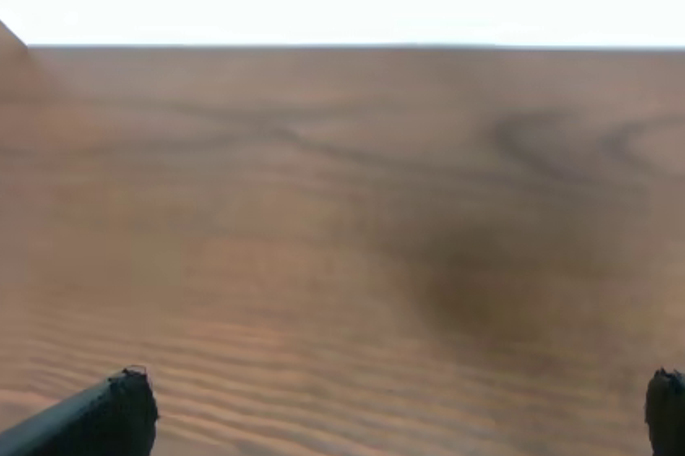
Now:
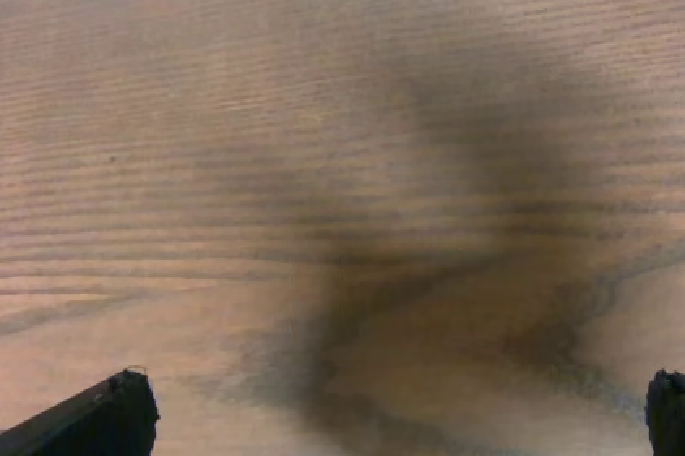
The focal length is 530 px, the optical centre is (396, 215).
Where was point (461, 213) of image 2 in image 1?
out of view
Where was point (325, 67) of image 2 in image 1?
out of view
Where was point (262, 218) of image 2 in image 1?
out of view
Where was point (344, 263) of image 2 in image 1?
out of view
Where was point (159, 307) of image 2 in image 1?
out of view
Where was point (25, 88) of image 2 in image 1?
out of view
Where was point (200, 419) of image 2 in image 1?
out of view
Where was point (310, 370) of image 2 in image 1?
out of view
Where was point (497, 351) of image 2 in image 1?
out of view
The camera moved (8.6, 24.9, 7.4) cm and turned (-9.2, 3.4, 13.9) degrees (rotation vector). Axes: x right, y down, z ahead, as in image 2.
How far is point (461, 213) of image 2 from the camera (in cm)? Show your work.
Same point in image 1: out of view, so can't triangulate
Depth by eye: about 19.9 cm
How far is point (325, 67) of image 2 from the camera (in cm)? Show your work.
Same point in image 1: out of view, so can't triangulate
Depth by eye: about 22.9 cm
